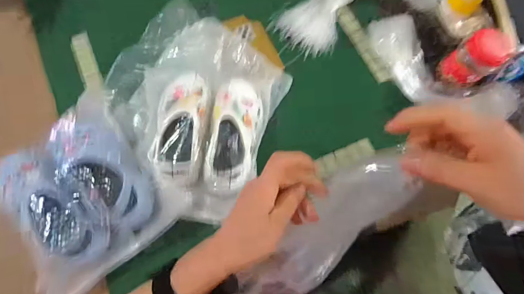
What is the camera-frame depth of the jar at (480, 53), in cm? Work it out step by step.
Edge pixels: (446, 83), (505, 33)
Real size across the line of sight ≈ 18.4 cm
Size in pixels = √((505 - 446)² + (83 - 33)²) = 77 px
Focal length ≈ 330 px
Depth = focal length · real size / size in pixels = 330 · 18.4 / 77 = 78.9 cm
